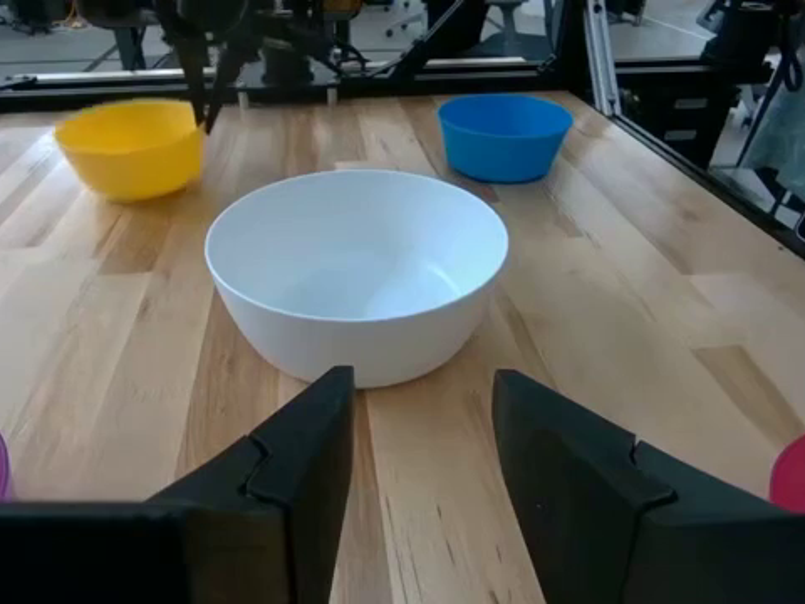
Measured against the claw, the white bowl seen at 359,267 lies left.
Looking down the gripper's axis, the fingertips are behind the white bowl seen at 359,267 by twenty-five centimetres.
